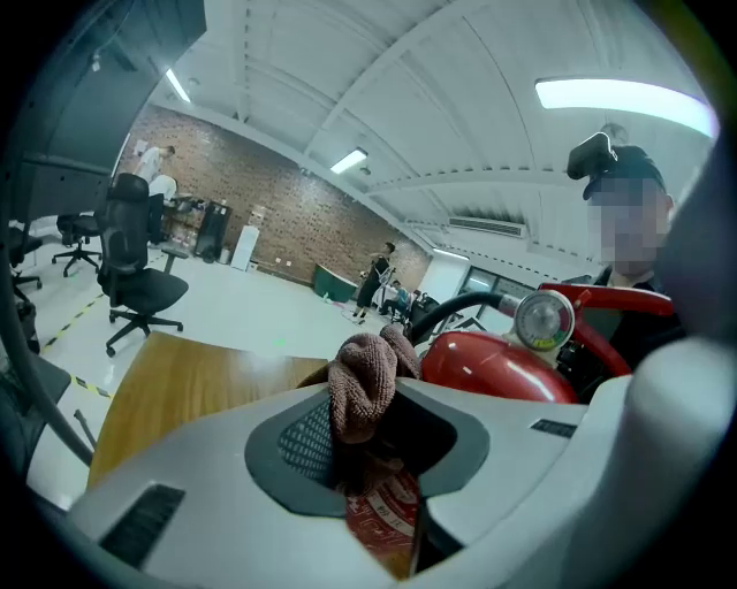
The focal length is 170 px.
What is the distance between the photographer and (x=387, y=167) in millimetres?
2794

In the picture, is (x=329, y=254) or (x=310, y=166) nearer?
(x=310, y=166)

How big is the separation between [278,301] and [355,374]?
290.5 centimetres

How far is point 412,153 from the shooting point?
2.159 m

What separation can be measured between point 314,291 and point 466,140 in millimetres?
3909

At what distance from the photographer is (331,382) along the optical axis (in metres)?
0.090

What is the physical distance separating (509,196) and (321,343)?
3.353 m

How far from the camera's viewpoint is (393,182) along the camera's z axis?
3.208m

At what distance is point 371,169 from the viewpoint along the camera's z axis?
3.092 m

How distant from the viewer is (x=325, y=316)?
3.014 metres

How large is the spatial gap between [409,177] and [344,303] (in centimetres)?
303.4

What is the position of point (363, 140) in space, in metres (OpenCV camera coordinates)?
(0.001, -2.346, 2.277)

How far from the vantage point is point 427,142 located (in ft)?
5.873

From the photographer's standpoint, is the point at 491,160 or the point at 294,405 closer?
the point at 294,405

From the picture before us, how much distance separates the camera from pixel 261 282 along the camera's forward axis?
3.049 meters

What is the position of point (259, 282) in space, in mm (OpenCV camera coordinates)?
(-1950, -103, 2993)
